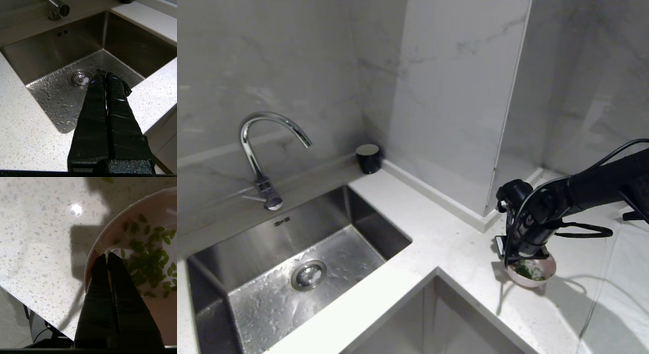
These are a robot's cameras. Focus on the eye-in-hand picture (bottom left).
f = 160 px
The camera depth at the point at (175,230) is 12.5cm.
As for the point at (39,256) and the point at (30,199), the farther away is the point at (39,256).
The image puts the point at (171,245) at a depth of 13.2cm.
Judging by eye, the point at (54,203) is 13.2cm from the camera.
The estimated depth of the point at (58,220) from the camera is 13.8cm.
The point at (103,222) sits 13.6cm from the camera.
